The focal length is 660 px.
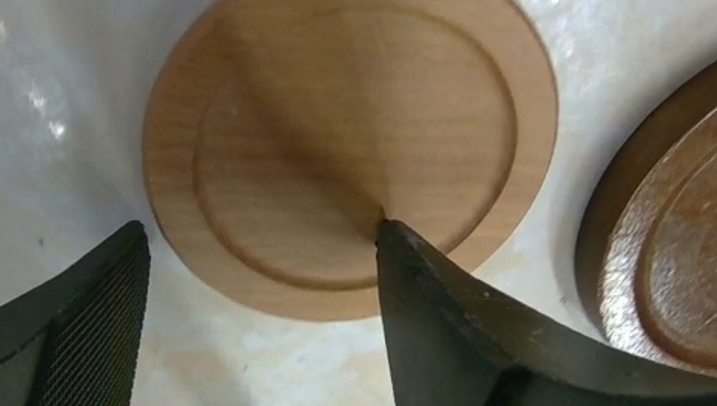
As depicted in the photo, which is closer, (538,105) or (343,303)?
(538,105)

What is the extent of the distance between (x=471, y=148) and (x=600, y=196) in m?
0.039

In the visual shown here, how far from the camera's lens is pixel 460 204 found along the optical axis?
0.521 feet

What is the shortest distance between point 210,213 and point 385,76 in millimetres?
49

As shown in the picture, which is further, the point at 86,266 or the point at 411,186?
the point at 411,186

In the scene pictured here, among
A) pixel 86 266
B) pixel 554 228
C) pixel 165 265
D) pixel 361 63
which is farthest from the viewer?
pixel 554 228

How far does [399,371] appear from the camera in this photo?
13.1 cm

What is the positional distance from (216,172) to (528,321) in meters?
0.074

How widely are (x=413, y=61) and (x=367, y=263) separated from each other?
2.07 inches

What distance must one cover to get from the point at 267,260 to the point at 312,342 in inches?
1.29

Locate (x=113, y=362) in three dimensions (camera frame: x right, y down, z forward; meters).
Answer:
(-0.042, 0.027, 0.110)

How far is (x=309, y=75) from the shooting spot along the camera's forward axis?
0.133m

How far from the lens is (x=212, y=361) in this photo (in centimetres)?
17.5

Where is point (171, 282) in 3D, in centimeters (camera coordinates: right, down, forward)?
(-4.6, 1.9, 15.7)

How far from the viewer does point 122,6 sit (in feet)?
0.391

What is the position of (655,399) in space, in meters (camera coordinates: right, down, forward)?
(0.020, 0.014, 0.050)

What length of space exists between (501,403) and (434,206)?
0.081m

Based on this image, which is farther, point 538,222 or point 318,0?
point 538,222

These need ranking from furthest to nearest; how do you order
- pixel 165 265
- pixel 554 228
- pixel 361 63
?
pixel 554 228 > pixel 165 265 > pixel 361 63

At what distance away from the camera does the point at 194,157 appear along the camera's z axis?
138 millimetres

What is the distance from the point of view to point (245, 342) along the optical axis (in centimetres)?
17.3

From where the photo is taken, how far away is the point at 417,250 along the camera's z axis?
127 mm

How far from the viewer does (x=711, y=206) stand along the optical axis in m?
0.170
